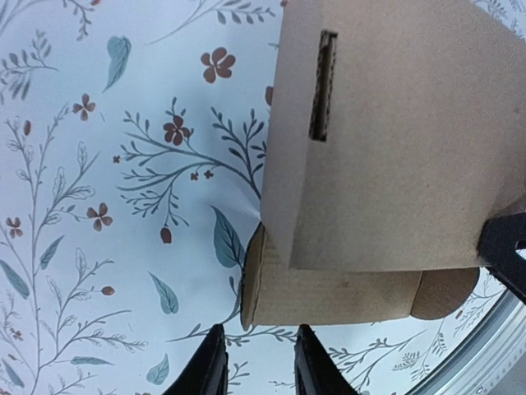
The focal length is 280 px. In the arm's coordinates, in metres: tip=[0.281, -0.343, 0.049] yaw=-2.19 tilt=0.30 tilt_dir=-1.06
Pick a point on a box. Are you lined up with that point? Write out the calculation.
Box: at (397, 144)
Spot straight below the gripper: (250, 284)
Offset right in the image ≈ 0.037 m
Offset up in the image ≈ 0.069 m
Image right, in the arm's axes = (cos(yaw), sin(yaw)) = (cos(-2.19), sin(-2.19)) = (-0.580, -0.814)
Image up, in the arm's axes = (-sin(yaw), cos(yaw)) = (0.814, -0.580)
Move = offset right * image right + offset up * image up = 0.037 * (-0.580, -0.814) + 0.069 * (0.814, -0.580) = (0.035, -0.070) m
New position = tip + move = (0.281, -0.343) + (0.035, -0.070) = (0.316, -0.413) m
Length of the move = sqrt(0.035^2 + (-0.070)^2) = 0.078 m
Lined up (within 0.02 m)? 0.078 >= 0.02, so no
